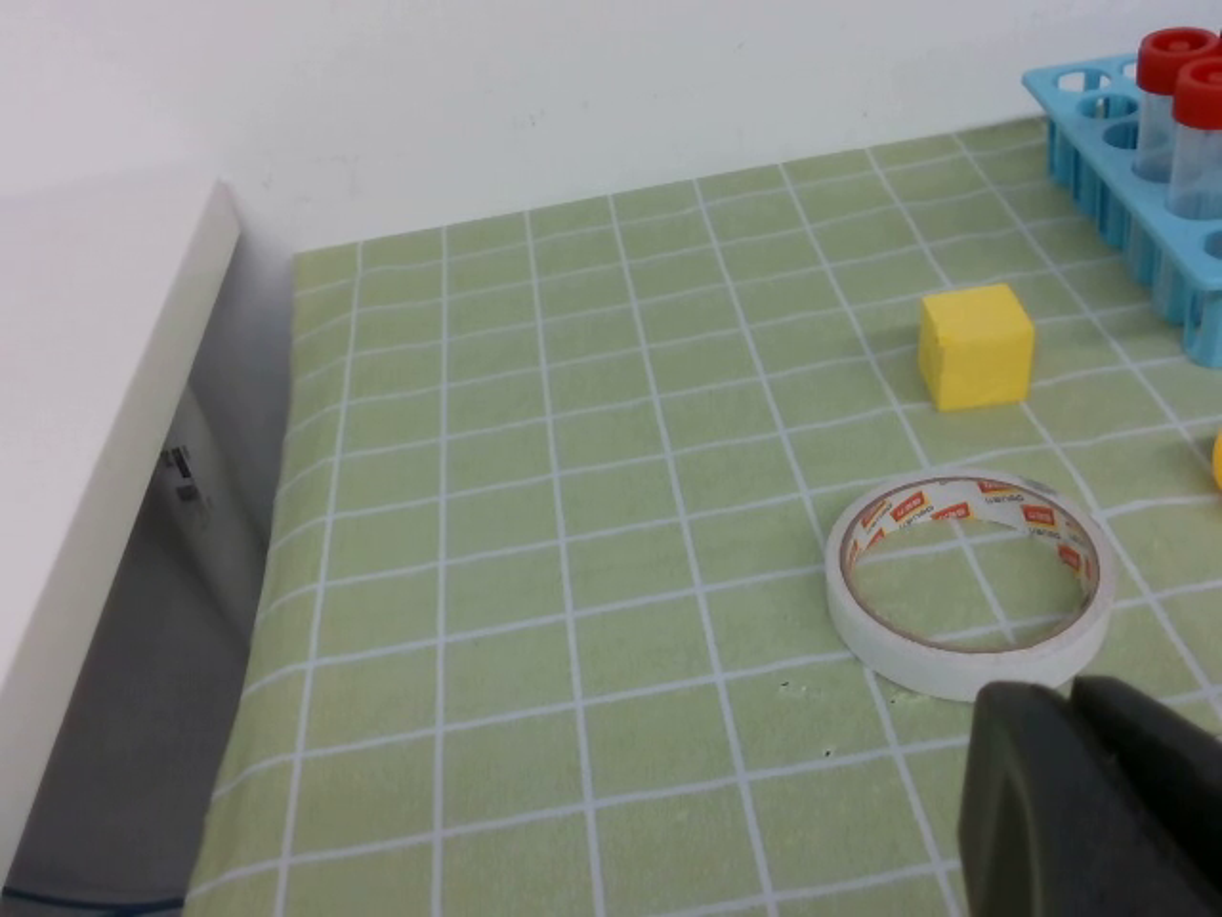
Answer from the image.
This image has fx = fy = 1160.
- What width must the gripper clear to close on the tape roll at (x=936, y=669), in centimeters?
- 9.2 centimeters
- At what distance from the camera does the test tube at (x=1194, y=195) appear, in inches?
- 19.0 inches
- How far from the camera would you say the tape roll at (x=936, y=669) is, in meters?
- 0.375 meters
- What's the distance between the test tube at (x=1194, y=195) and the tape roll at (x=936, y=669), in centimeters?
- 24.7 centimeters
